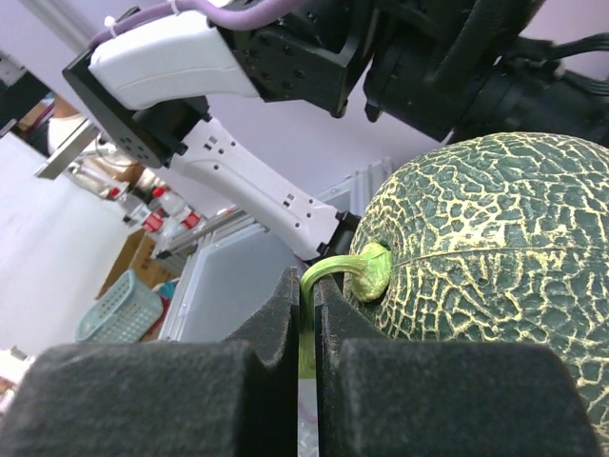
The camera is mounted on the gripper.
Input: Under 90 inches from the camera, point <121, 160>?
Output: yes
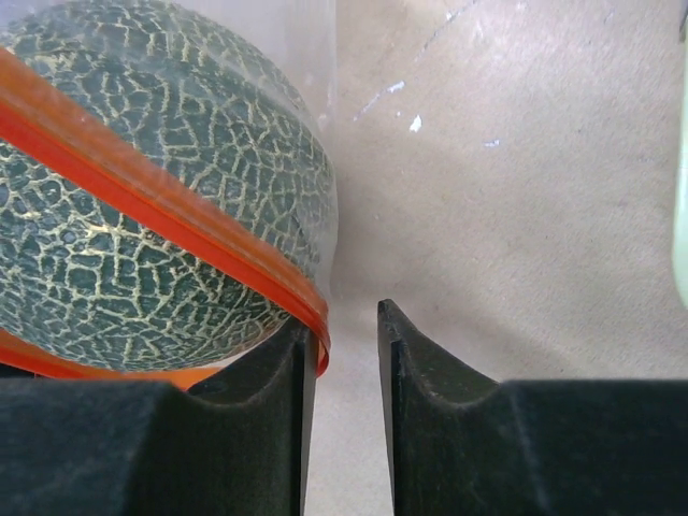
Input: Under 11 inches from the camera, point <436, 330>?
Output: yes
